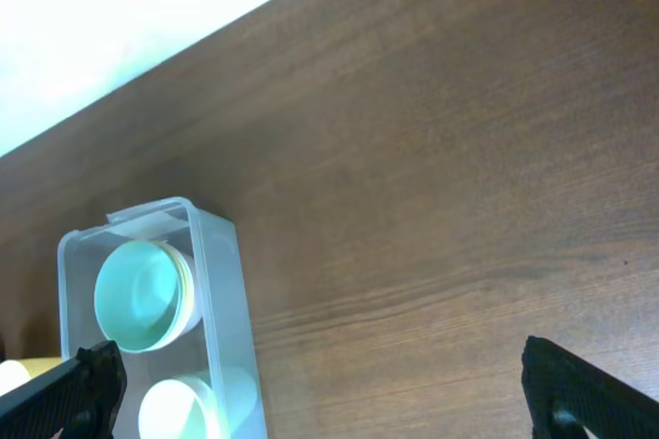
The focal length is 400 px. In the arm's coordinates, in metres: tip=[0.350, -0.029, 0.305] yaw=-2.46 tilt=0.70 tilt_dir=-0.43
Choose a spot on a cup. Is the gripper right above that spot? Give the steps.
Cup: at (148, 305)
Spot straight below the gripper: (427, 310)
Gap right in the picture ≈ -0.322 m
Gap up in the picture ≈ -0.002 m
Picture right, in the arm's axes = (cos(yaw), sin(yaw)) = (cos(-2.46), sin(-2.46)) = (-0.777, -0.630)
Picture up, in the arm's axes = (-sin(yaw), cos(yaw)) = (0.630, -0.777)
Move = gap right × picture right + gap up × picture up = -0.322 × (-0.777, -0.630) + (-0.002) × (0.630, -0.777) = (0.249, 0.204) m
Goal = tip + move = (0.350, -0.029) + (0.249, 0.204) = (0.599, 0.175) m
Length of the move = √(0.249² + 0.204²) = 0.322 m
Lined up (within 0.02 m)? 0.322 ≥ 0.02, so no
